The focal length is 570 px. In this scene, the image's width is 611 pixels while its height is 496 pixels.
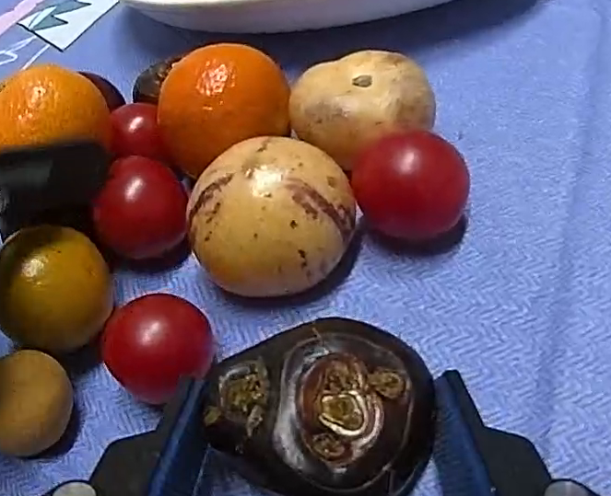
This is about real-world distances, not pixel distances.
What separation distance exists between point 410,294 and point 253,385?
55 mm

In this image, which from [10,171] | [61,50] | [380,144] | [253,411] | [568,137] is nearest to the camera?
[253,411]

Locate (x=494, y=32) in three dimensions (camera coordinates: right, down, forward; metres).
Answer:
(0.079, -0.091, 0.216)

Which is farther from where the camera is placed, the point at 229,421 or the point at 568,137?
the point at 568,137

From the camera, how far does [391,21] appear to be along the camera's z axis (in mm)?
236

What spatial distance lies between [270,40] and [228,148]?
0.11 meters

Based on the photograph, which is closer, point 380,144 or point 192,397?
point 192,397

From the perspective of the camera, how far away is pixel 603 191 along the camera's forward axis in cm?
15.2

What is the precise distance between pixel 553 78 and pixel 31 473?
21.6 cm

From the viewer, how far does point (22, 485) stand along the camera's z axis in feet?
0.43

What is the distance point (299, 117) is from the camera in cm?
16.7

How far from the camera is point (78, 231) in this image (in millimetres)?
161

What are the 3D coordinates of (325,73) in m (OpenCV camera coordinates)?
(0.006, -0.054, 0.169)

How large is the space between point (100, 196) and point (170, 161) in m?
0.03

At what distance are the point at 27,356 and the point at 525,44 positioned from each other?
20.9 cm

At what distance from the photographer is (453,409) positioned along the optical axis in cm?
10.2

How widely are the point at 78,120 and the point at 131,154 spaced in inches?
0.95

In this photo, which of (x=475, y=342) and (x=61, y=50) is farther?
(x=61, y=50)

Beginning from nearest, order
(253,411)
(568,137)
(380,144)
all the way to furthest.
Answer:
(253,411)
(380,144)
(568,137)

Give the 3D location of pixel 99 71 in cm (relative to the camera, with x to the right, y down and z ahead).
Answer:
(-10.7, -9.2, 27.0)

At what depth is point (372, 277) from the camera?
152 mm

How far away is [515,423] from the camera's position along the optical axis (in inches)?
4.58

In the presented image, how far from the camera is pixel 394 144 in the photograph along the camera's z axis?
14.5 cm
